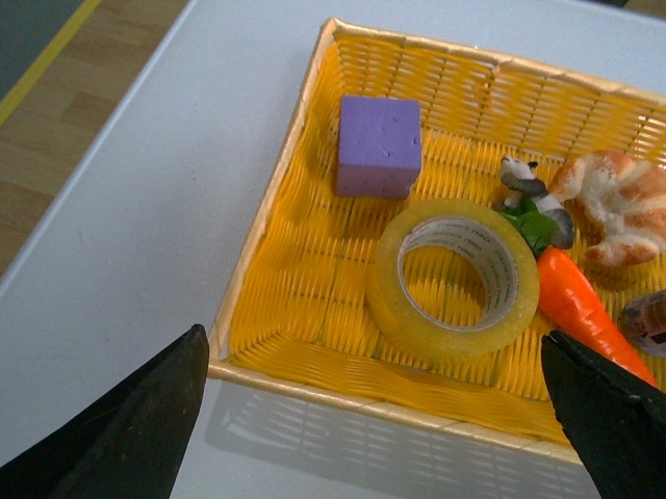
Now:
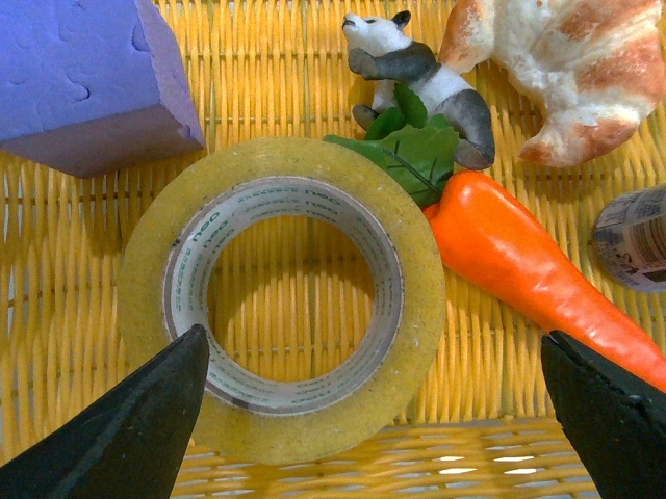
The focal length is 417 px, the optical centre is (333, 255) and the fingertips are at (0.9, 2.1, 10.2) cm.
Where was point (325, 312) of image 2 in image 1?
[453, 305]
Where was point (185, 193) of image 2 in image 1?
[419, 212]
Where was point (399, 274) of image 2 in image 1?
[516, 281]
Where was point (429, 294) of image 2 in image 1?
[530, 294]
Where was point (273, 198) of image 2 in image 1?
[450, 230]
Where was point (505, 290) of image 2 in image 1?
[564, 316]
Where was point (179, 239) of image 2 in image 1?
[412, 231]
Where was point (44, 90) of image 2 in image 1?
[369, 149]
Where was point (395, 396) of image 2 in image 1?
[505, 337]
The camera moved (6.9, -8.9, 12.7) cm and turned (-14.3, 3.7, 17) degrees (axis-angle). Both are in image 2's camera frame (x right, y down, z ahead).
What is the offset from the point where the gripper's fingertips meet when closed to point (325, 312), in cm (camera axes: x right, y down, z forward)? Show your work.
Same point in image 1: (453, 305)
Lens distortion: small
Corrected for the turn = (453, 305) rotated by (14.3, -3.7, -17) degrees = (420, 169)
Parallax in y = 169 - 312 = -143 px
Pixels from centre = 169 - 255 = -86 px
Depth = (focal length * move down - pixels from centre * move ahead) / parallax = (417 * (-8.9) - (-86) * 12.7) / (-143) = (-3711.3 - (-1092.2)) / (-143) = -2619.1 / (-143) = 18.3 cm
Right of the camera = (x - centre x) * depth / focal length = (325 - 333) * 18.3 / 417 = -0.4 cm
Down from the camera = (y - centre y) * depth / focal length = (312 - 255) * 18.3 / 417 = 2.5 cm
From the fingertips = (right, down, depth) - fingertips = (-0.4, 2.5, 18.3) - (0.9, 2.1, 10.2) = (-1.3, 0.4, 8.1) cm
Between the fingers? no
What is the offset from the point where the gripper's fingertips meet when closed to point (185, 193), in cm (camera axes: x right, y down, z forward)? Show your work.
Same point in image 1: (419, 212)
Lens distortion: small
Corrected for the turn = (419, 212) rotated by (14.3, -3.7, -17) degrees = (363, 83)
Parallax in x = 363 - 185 = 178 px
Pixels from centre = 363 - 333 = 30 px
Depth = (focal length * move right - pixels from centre * move ahead) / parallax = (417 * 6.9 - 30 * 12.7) / 178 = (2877.3 - 381) / 178 = 2496.3 / 178 = 14.0 cm
Right of the camera = (x - centre x) * depth / focal length = (185 - 333) * 14.0 / 417 = -5.0 cm
Down from the camera = (y - centre y) * depth / focal length = (193 - 255) * 14.0 / 417 = -2.1 cm
From the fingertips = (right, down, depth) - fingertips = (-5.0, -2.1, 14.0) - (0.9, 2.1, 10.2) = (-5.9, -4.2, 3.8) cm
Between the fingers? no
